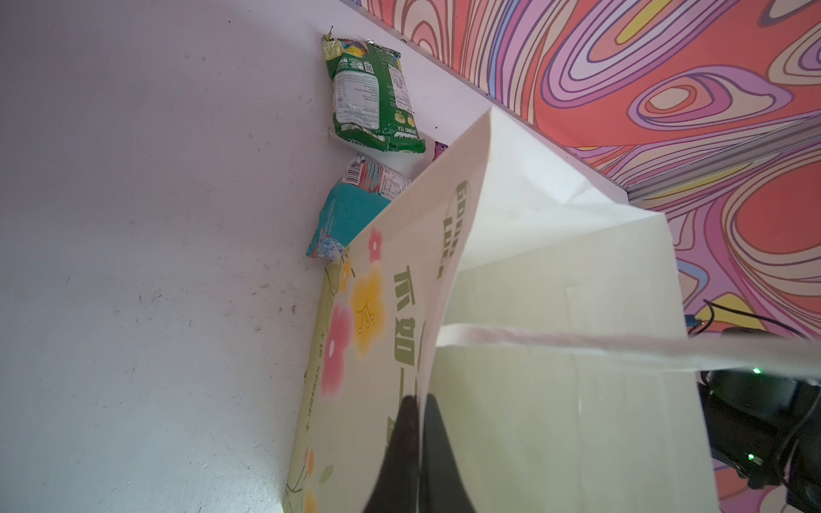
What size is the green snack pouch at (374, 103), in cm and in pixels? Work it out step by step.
True size ≈ 13.4 cm
Endpoints: (365, 41), (381, 150)
Size in pixels = √((381 − 365)² + (150 − 41)²) = 110 px
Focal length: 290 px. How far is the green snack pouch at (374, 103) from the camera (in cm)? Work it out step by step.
Distance = focal length × true size ÷ size in pixels = 290 × 13.4 ÷ 110 = 35.3 cm
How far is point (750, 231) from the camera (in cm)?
62.9
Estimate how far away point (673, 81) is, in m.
0.532
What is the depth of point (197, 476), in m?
0.229
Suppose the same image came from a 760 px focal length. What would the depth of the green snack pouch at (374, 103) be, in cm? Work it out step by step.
Distance = focal length × true size ÷ size in pixels = 760 × 13.4 ÷ 110 = 92.6 cm
